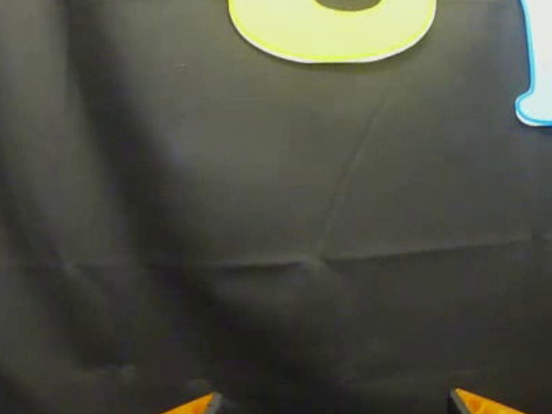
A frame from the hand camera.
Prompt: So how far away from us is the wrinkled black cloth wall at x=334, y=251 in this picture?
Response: ~21.3in.

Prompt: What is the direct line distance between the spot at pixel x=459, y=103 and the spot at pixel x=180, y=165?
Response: ~14.3in.

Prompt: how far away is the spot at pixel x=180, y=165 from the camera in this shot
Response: ~20.9in.

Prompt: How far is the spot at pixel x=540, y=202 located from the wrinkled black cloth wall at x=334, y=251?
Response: ~11.2in.

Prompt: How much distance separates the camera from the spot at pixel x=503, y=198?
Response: ~20.7in.

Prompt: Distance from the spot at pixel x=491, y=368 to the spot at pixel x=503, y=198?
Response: ~10.7in.

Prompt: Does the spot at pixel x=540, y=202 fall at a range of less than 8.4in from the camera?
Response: No.

